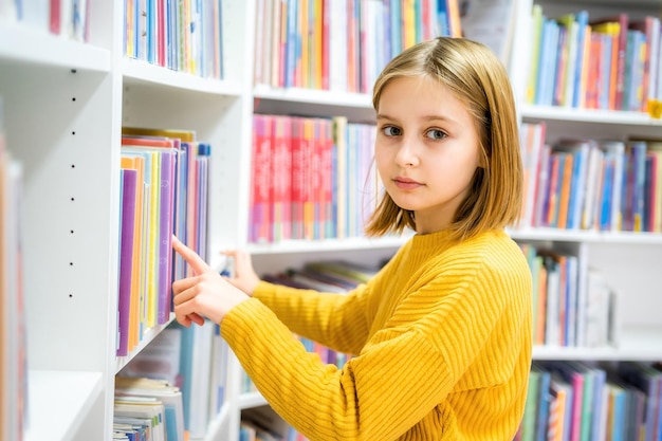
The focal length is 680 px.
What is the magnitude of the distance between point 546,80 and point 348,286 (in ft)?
2.56

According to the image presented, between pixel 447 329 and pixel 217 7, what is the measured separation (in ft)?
2.72

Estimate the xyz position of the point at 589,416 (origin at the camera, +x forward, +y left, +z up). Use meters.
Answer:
(1.95, -0.75, -0.56)

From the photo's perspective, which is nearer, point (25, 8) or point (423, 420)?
point (25, 8)

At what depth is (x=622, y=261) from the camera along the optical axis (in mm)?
2248

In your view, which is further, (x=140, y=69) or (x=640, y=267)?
(x=640, y=267)

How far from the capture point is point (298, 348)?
39.6 inches

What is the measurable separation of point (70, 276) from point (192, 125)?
0.72m

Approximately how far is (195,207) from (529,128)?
1062mm

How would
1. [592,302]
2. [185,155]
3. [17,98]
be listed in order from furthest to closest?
1. [592,302]
2. [185,155]
3. [17,98]

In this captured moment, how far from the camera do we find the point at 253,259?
1.95 meters

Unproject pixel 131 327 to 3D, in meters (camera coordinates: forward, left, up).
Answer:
(0.89, 0.26, -0.14)

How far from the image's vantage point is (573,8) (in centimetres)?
214

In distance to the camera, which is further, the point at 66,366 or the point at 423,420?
the point at 423,420

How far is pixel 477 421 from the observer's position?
3.45 feet

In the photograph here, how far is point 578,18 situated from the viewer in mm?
1857

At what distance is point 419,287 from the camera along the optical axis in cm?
103

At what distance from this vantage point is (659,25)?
6.19ft

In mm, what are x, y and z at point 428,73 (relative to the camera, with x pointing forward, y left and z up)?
(1055, -152, 229)

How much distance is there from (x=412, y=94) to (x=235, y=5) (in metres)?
0.58

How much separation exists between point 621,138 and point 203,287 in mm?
1649

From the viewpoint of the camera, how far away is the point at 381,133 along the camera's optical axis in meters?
1.13

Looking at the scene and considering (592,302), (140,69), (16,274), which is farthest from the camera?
(592,302)
